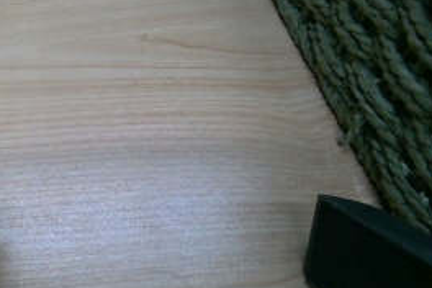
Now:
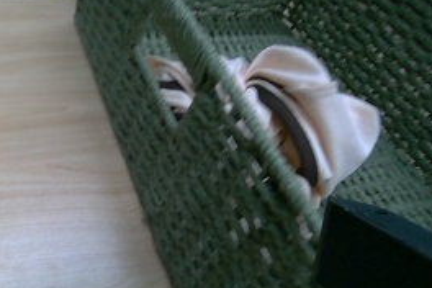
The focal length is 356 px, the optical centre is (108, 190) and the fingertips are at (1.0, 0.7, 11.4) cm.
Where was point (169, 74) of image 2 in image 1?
out of view
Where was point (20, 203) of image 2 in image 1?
[90, 101]
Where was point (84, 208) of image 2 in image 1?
[214, 114]
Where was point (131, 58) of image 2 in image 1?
out of view
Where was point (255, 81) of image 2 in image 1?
out of view
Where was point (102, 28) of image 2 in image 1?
out of view
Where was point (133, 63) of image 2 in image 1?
out of view
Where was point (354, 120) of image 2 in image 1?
out of view
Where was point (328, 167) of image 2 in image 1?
out of view
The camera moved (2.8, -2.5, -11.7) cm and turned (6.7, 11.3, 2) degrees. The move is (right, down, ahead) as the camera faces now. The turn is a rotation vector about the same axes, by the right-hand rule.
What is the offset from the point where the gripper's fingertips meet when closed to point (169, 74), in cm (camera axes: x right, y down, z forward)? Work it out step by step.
Same point in image 1: out of view, so can't triangulate
Estimated depth ~ 25.3 cm
Right of the camera = (x - centre x) * depth / focal length = (169 - 108) * 25.3 / 356 = 4.3 cm
Down from the camera = (y - centre y) * depth / focal length = (74 - 190) * 25.3 / 356 = -8.2 cm
Offset = (right, down, depth) - fingertips = (4.3, -8.2, 25.3) - (1.0, 0.7, 11.4) = (3.3, -8.9, 13.9) cm
Would the fingertips close on that exact spot? no
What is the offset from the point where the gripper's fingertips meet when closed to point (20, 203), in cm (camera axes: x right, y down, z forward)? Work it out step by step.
Same point in image 1: (90, 101)
Lens distortion: small
Corrected for the turn = (90, 101) rotated by (-6.7, -11.3, -2) degrees = (17, 144)
Parallax in y = 144 - 203 = -59 px
Pixels from centre = 144 - 190 = -46 px
Depth = (focal length * move down - pixels from centre * move ahead) / parallax = (356 * (-2.5) - (-46) * (-11.7)) / (-59) = (-890 - 538.2) / (-59) = -1428.2 / (-59) = 24.2 cm
Right of the camera = (x - centre x) * depth / focal length = (20 - 108) * 24.2 / 356 = -6.0 cm
Down from the camera = (y - centre y) * depth / focal length = (203 - 190) * 24.2 / 356 = 0.9 cm
Offset = (right, down, depth) - fingertips = (-6.0, 0.9, 24.2) - (1.0, 0.7, 11.4) = (-7.0, 0.2, 12.8) cm
Would the fingertips close on that exact spot? no
